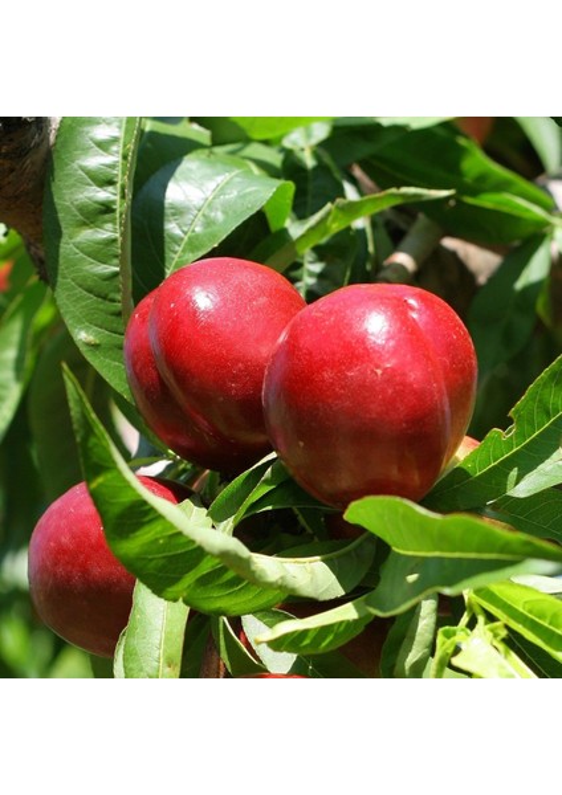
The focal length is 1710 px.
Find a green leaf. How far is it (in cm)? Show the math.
Location: (195, 539)
Endpoints: (84, 471), (341, 595)
Span in pixels = √((341 − 84)² + (595 − 471)²) = 285 px
True span ≈ 8.2 cm
Distance = focal length × true span / span in pixels = 1710 × 8.2 / 285 = 49.2 cm
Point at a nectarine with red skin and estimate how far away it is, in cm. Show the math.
Location: (371, 392)
Endpoints: (308, 490), (432, 294)
Span in pixels = √((432 − 308)² + (490 − 294)²) = 232 px
True span ≈ 7.0 cm
Distance = focal length × true span / span in pixels = 1710 × 7.0 / 232 = 51.6 cm
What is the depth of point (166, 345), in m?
0.571
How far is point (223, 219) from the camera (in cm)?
68.8
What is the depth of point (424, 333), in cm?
52.6
